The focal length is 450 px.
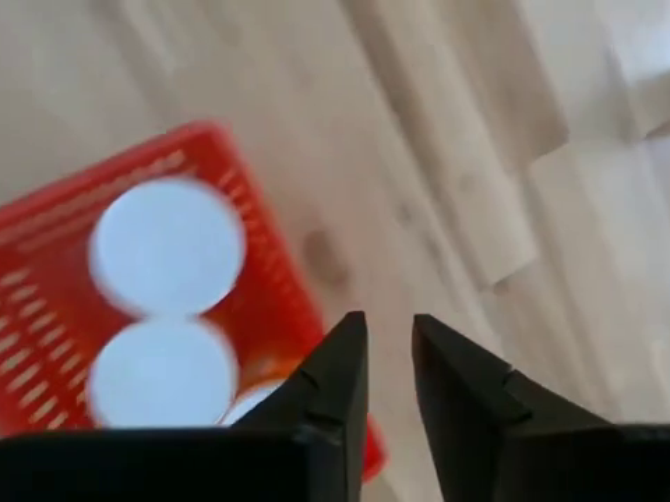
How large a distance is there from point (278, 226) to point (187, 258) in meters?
0.076

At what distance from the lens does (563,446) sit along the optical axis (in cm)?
4.3

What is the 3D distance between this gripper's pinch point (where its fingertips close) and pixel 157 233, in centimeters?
8.3

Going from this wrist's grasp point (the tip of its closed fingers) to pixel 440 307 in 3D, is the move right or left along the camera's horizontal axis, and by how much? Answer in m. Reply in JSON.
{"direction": "right", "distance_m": 0.042}

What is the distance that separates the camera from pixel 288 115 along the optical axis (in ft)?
0.703

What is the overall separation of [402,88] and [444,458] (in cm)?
18.7

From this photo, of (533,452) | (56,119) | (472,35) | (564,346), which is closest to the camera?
(533,452)

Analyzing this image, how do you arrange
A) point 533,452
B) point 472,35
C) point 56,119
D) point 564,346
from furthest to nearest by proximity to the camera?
point 564,346 > point 472,35 > point 56,119 > point 533,452

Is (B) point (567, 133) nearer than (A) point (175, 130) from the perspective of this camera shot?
No

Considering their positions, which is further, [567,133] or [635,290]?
[635,290]

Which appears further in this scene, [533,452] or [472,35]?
[472,35]

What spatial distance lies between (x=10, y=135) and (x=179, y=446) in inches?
8.24

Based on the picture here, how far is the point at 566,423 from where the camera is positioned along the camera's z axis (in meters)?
0.056

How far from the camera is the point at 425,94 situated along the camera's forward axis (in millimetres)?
226

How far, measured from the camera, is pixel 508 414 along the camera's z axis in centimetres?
5.9

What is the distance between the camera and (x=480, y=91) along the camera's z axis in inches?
9.13

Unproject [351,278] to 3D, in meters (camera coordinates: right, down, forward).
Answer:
(0.008, 0.014, 0.229)

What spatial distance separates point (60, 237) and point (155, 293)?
0.259ft

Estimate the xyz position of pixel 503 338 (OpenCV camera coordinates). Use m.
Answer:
(0.095, 0.049, 0.251)

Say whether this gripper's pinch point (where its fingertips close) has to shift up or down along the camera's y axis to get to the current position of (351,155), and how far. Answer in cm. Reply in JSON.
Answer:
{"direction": "up", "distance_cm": 6.6}

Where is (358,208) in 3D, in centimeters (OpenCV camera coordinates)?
(1.2, -2.1, 22.6)

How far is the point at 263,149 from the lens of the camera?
214mm

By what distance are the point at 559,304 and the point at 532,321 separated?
0.063 feet

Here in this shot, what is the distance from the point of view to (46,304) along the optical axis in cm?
19.6

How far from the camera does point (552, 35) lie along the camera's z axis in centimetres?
23.6

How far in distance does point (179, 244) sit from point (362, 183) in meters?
0.106

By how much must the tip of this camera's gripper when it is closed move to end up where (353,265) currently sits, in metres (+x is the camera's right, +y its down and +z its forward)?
(-0.005, -0.012, 0.120)
